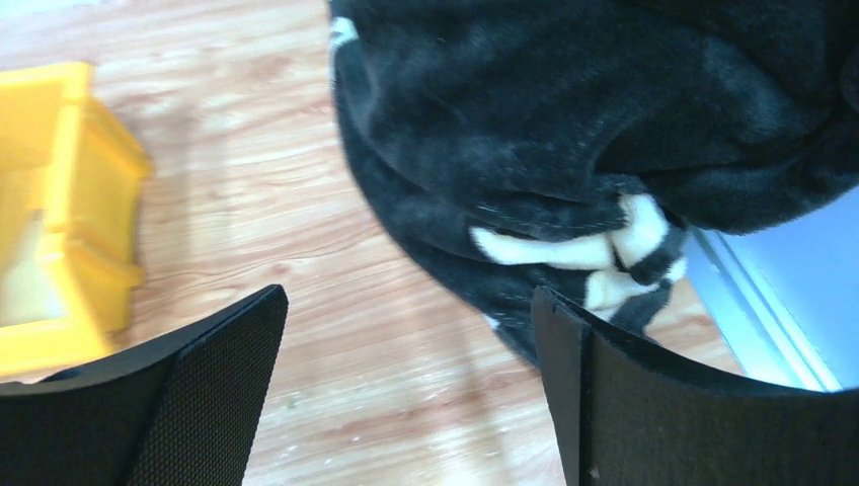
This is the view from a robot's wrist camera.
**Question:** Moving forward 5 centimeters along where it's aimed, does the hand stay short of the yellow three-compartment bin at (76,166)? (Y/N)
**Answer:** Y

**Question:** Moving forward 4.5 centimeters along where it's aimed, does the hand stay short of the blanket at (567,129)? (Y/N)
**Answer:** Y

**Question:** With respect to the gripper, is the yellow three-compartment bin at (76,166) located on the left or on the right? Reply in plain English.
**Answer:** In the photo, the yellow three-compartment bin at (76,166) is found to the left of the gripper.

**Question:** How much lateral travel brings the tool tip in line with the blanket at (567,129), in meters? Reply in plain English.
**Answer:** The left-right offset of the blanket at (567,129) with respect to the end effector is 0.065 meters to the right.

